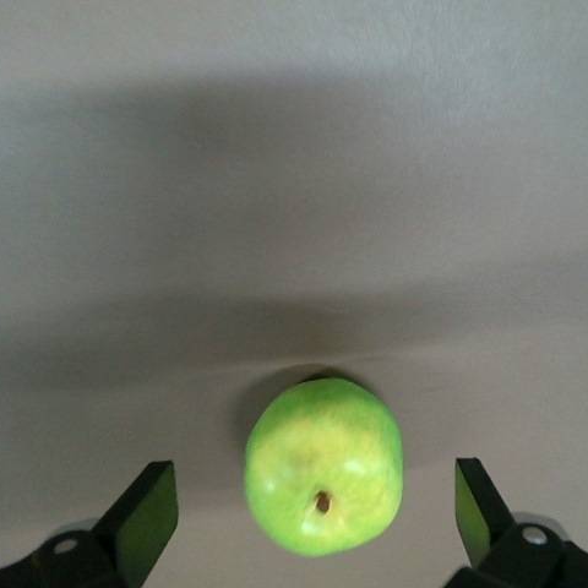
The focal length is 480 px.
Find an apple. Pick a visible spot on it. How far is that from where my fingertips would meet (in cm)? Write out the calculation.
Where the fingertips would meet: at (315, 468), depth ~ 16.4 cm
Apple: at (324, 477), depth ~ 21.2 cm
Ahead = object depth - fingertip depth = 21.2 - 16.4 = 4.8 cm
Right of the fingertips ~ 0.0 cm
Down from the fingertips ~ 2.1 cm
Straight-line distance = sqrt(ahead**2 + right**2 + down**2) = sqrt(4.8**2 + 0.0**2 + 2.1**2) = 5.2 cm
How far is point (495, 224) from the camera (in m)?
0.23
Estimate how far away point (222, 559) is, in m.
0.32
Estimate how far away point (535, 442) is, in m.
0.29
